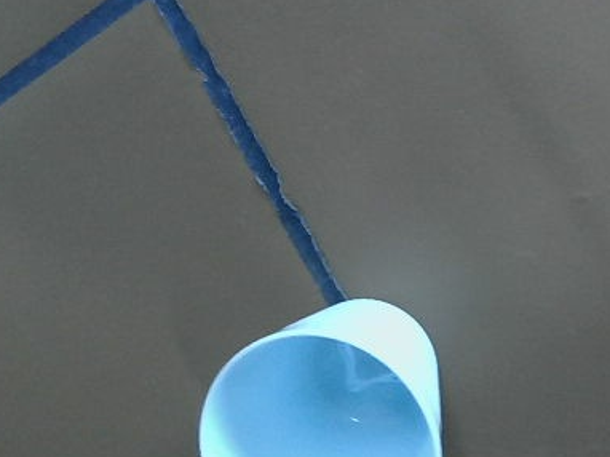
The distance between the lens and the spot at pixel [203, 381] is 0.330 m.
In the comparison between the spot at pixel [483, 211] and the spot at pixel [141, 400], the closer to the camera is the spot at pixel [483, 211].
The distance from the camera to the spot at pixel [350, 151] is 0.296 m.
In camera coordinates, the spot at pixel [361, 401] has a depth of 0.303 m.
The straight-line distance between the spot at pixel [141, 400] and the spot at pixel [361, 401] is 0.104 m.
